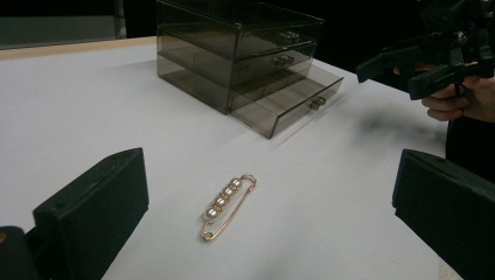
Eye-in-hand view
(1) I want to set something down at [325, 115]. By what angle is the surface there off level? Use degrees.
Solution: around 0°
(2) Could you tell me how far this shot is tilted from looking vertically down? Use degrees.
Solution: around 54°
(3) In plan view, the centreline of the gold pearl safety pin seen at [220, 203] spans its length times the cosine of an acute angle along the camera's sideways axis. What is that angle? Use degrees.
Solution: around 62°
